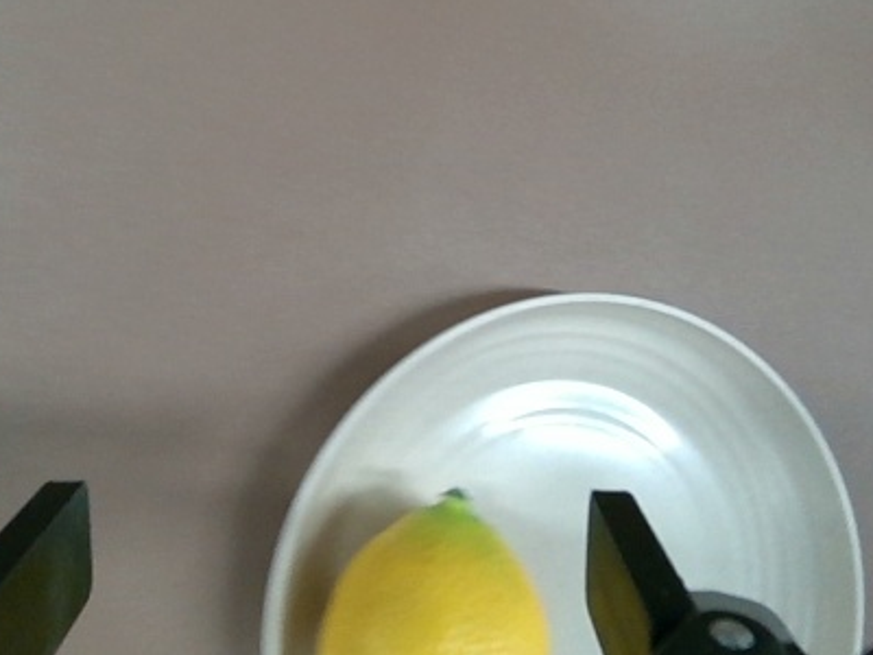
the lemon at <433, 638> fingertip range = 0.077 m
